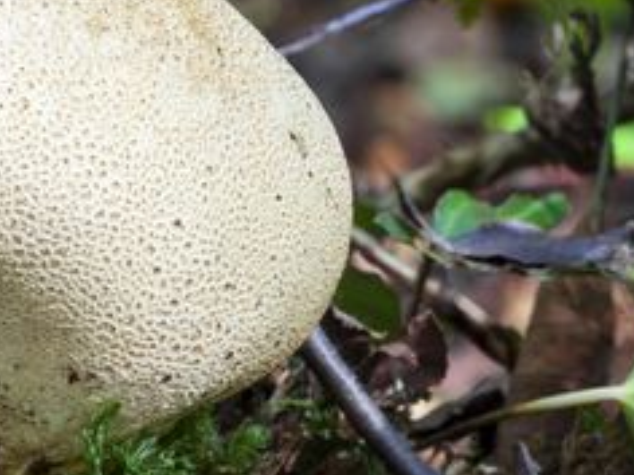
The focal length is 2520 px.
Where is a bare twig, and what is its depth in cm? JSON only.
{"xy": [619, 97], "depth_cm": 34.4}
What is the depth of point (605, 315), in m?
0.317
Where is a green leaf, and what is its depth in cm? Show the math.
Pixel: (482, 213)
Edges: (431, 216), (565, 207)
Apparent size = √((565 - 431)² + (216 - 207)²) = 134 px
True size ≈ 1.7 cm
Distance from the camera = focal length · true size / apparent size = 2520 · 1.7 / 134 = 32.0 cm
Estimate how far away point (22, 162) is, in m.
0.256
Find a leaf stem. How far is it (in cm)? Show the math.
Pixel: (525, 411)
Edges: (417, 438), (624, 387)
Apparent size = √((624 - 417)² + (438 - 387)²) = 213 px
True size ≈ 2.4 cm
Distance from the camera = focal length · true size / apparent size = 2520 · 2.4 / 213 = 28.4 cm
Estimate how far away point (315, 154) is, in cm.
27.2
